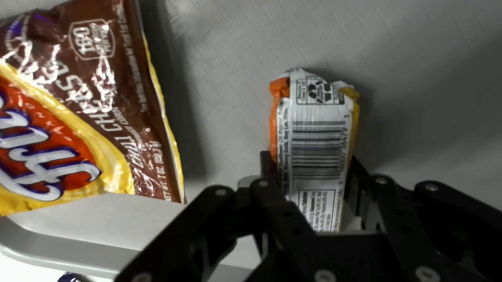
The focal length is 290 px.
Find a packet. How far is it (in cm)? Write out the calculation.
Pixel: (314, 114)
Edges: (270, 149), (352, 151)
Span in the image = sqrt((352 - 270)^2 + (151 - 149)^2) = 82 px
Actual span: about 4.1 cm
Distance from the camera = focal length * actual span / span in the image = 290 * 4.1 / 82 = 14.5 cm
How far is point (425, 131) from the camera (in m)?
0.16
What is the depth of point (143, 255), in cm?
8.4
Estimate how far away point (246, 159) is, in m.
0.18
